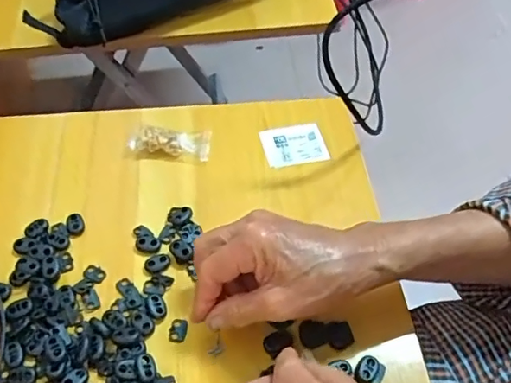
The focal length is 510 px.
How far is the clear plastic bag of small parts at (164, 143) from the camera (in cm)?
50.4
